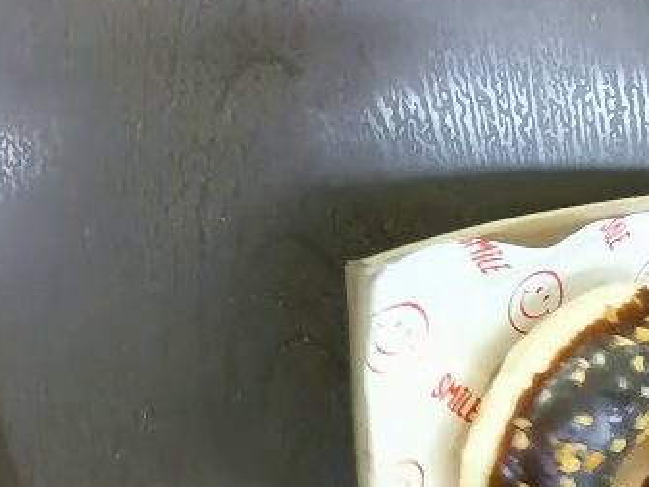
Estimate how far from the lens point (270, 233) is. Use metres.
Roughly 0.199 meters

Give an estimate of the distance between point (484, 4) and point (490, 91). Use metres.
Roughly 0.024 meters

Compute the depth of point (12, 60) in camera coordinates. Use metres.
Roughly 0.193 meters

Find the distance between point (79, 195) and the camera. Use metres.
Roughly 0.200 meters

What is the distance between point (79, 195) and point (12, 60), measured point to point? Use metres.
Roughly 0.047 meters

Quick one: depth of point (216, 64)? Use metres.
Roughly 0.189 meters

